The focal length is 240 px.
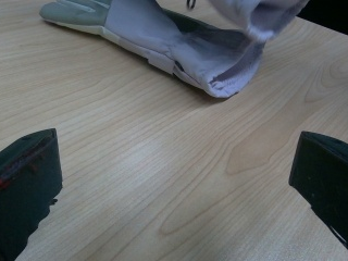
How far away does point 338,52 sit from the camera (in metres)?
0.33

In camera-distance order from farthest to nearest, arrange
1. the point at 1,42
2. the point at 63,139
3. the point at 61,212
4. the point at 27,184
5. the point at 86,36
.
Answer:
the point at 86,36 → the point at 1,42 → the point at 63,139 → the point at 61,212 → the point at 27,184

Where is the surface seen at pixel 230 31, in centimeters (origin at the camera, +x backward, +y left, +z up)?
(-22.5, -5.2, 9.2)

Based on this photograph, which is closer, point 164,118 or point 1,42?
point 164,118

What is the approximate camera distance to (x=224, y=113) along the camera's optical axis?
0.653ft

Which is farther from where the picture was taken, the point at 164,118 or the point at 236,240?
the point at 164,118

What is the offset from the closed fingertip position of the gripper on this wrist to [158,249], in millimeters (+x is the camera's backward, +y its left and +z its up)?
(0, 7, -50)

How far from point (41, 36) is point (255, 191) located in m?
0.26

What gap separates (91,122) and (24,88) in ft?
0.23

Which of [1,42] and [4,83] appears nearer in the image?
[4,83]

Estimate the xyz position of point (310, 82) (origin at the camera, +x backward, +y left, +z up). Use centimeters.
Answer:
(-26.0, -14.2, 5.1)

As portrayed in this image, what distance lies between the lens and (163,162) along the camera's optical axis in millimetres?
152

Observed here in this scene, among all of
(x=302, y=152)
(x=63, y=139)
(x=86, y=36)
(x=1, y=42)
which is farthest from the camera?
(x=86, y=36)

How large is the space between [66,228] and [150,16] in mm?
202

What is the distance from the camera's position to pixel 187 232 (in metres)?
0.12

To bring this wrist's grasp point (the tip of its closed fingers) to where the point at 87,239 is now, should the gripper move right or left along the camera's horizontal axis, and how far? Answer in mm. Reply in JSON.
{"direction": "left", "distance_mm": 41}

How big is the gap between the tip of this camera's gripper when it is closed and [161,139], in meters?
0.05

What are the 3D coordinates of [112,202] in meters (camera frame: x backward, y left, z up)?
(-0.127, 0.034, -0.040)

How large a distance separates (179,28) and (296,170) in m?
0.19

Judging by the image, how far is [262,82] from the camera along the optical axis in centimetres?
24.6

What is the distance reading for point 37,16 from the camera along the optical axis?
0.907 ft

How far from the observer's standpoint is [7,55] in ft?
0.69

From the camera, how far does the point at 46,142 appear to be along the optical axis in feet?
0.24

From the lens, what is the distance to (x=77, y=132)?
158 mm

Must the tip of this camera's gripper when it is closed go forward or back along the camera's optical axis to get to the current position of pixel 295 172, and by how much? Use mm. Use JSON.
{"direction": "back", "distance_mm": 22}

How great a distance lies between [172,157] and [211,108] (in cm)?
6.6

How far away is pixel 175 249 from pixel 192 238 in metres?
0.01
